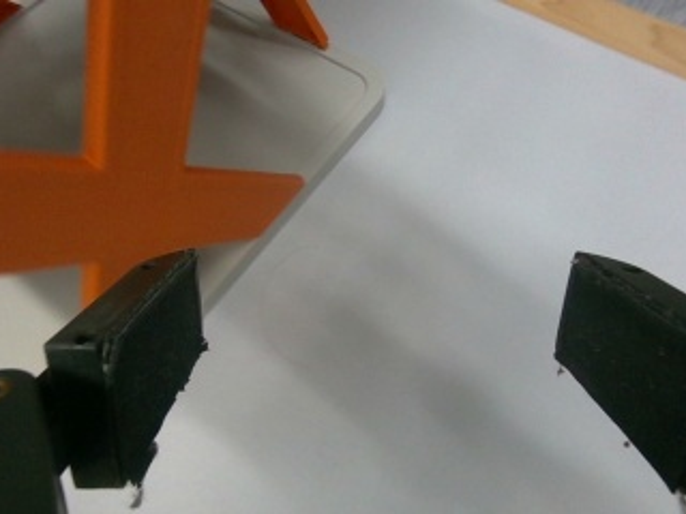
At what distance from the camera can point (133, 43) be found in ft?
0.366

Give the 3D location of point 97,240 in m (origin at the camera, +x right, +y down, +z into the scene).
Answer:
(-0.071, -0.005, 0.134)

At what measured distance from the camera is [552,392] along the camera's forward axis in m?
0.204

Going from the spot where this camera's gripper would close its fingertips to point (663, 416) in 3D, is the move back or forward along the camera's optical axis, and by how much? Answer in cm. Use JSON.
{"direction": "back", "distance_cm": 4.1}

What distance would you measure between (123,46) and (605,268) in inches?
4.57

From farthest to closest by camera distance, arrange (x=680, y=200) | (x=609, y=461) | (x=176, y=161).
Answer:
(x=680, y=200) → (x=609, y=461) → (x=176, y=161)

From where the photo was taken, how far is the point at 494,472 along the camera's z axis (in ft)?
0.632

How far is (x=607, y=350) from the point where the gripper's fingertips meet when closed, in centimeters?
5.1

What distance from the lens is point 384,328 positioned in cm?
21.7

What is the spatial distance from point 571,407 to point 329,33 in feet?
0.804

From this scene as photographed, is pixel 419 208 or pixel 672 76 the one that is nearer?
pixel 419 208

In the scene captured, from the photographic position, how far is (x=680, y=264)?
226 mm

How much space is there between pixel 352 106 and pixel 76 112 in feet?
0.520

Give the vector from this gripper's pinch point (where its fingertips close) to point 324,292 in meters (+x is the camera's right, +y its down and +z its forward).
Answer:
(-0.015, 0.011, 0.113)

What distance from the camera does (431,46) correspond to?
0.285m

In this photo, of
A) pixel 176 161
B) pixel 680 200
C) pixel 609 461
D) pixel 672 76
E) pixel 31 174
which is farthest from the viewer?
pixel 672 76

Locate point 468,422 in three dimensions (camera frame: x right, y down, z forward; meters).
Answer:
(0.054, 0.071, 0.200)

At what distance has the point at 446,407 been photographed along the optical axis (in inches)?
7.99

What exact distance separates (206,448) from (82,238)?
0.370 feet

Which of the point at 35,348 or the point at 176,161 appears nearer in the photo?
the point at 176,161

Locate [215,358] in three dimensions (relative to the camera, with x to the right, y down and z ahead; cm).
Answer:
(-5.9, 4.7, 21.4)

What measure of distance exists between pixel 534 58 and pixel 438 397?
0.680 ft

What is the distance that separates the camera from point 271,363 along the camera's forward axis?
0.212 metres

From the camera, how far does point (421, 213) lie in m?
0.240

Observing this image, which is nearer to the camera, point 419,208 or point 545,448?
point 545,448

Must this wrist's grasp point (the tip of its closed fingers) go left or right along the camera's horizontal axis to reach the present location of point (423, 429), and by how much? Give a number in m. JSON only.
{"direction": "right", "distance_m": 0.028}

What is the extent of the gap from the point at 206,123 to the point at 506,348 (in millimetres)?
194
